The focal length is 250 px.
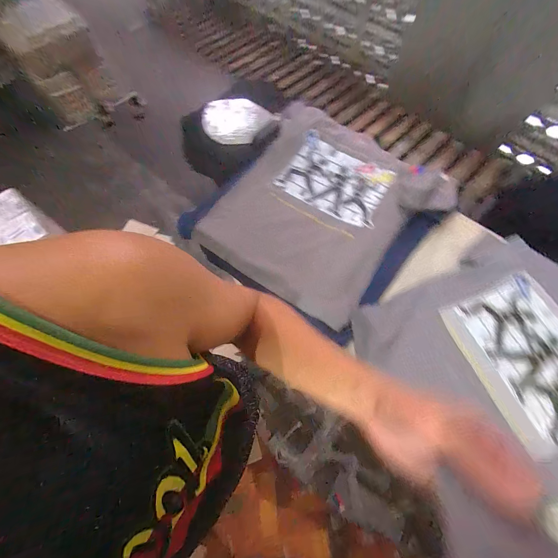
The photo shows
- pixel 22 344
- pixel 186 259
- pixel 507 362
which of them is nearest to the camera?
pixel 22 344

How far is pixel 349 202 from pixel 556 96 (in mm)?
2167

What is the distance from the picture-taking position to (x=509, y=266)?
2.288 feet

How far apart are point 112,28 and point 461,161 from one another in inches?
105.80

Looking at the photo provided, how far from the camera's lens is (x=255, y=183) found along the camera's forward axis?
0.812 m

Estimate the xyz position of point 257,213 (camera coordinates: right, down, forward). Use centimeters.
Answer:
(-6.7, -20.3, 76.2)

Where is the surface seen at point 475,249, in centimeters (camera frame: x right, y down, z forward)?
(57.9, -8.7, 72.4)

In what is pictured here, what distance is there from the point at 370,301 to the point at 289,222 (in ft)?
1.100

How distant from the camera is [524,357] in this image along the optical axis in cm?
61.4

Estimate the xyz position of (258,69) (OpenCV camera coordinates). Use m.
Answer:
(-0.059, -0.596, 0.699)

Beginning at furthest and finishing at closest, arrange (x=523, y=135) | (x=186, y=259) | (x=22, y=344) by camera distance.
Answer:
1. (x=523, y=135)
2. (x=186, y=259)
3. (x=22, y=344)

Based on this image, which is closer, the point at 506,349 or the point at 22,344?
the point at 22,344

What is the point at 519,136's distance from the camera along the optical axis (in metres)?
1.967

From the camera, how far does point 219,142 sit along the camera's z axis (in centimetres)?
131.5

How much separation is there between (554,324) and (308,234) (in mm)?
702

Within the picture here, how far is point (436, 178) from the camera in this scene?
2.475 feet

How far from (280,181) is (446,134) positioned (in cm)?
221.7

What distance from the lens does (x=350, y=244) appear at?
71.7 centimetres

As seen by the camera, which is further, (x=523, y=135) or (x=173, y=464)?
(x=523, y=135)

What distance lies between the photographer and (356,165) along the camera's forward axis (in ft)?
2.719

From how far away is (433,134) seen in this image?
2.254 meters

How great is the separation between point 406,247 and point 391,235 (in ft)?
0.181
